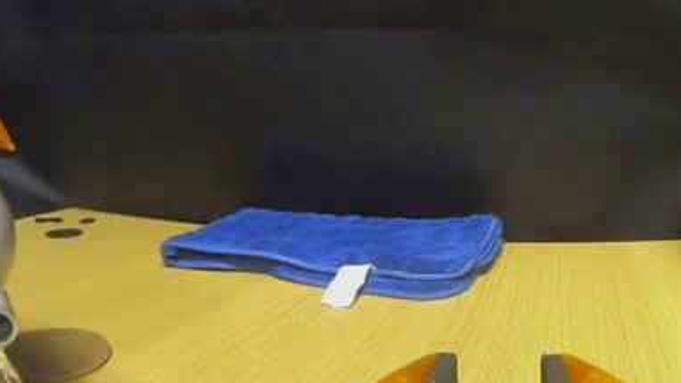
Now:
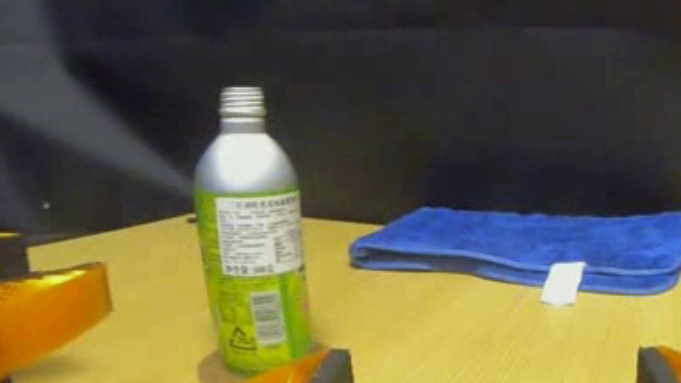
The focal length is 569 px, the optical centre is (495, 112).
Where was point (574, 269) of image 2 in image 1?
[359, 272]
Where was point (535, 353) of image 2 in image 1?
[288, 354]
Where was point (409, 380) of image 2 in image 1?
[150, 375]
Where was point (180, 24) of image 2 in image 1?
[24, 27]
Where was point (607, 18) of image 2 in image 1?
[411, 19]
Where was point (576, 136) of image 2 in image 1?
[380, 137]
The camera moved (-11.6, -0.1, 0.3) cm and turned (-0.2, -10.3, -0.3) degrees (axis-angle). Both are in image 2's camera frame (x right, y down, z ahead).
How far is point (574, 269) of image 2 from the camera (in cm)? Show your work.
In image 1: (359, 272)
Lens distortion: too large to triangulate
Depth ≈ 55.1 cm
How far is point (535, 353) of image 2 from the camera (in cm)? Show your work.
In image 1: (288, 354)
Lens distortion: too large to triangulate
Depth ≈ 38.6 cm
